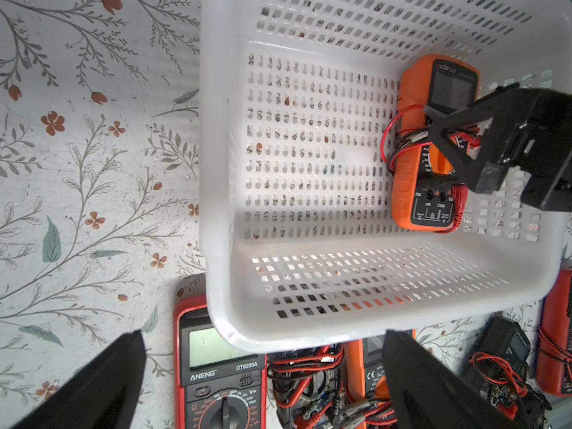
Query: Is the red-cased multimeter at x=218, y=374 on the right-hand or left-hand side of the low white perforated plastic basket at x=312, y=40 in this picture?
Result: left
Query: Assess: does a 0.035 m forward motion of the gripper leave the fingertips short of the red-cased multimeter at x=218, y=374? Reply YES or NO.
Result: YES
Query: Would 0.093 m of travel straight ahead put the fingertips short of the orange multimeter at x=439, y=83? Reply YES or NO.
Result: YES
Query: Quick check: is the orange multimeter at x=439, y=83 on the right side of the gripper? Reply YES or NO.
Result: YES
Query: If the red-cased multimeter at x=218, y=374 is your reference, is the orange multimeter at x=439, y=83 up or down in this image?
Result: up
